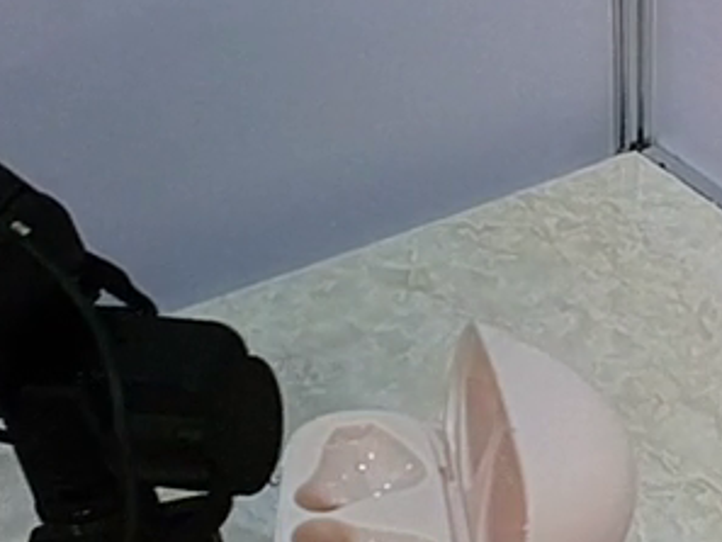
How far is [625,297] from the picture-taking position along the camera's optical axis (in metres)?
0.642

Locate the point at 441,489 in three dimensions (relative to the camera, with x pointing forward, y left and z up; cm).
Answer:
(9.1, -0.9, -2.5)

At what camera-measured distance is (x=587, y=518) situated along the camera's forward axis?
0.249ft

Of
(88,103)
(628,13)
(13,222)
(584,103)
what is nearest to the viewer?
(13,222)

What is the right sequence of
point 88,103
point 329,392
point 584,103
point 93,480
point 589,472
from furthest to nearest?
point 584,103 → point 88,103 → point 329,392 → point 93,480 → point 589,472

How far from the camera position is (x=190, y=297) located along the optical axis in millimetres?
785

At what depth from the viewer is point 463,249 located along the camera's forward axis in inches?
28.84

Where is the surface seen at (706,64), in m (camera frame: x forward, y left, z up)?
(0.722, -0.327, 0.192)

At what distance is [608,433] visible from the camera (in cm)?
8.2

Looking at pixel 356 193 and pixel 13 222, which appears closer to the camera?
pixel 13 222

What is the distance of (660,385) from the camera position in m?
0.560

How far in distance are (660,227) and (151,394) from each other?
0.541m

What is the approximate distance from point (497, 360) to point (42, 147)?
25.32 inches

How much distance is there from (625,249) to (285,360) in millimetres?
303

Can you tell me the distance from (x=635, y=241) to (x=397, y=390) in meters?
0.258

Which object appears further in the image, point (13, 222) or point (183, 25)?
point (183, 25)

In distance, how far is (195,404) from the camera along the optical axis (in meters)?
0.303

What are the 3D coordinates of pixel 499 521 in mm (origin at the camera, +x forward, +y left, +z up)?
(79, -14, -25)

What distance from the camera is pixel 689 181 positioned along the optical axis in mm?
767

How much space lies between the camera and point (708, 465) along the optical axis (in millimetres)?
495

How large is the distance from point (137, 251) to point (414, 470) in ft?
2.221

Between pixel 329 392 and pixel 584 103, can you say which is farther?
pixel 584 103

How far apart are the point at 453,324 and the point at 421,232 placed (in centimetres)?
13.5
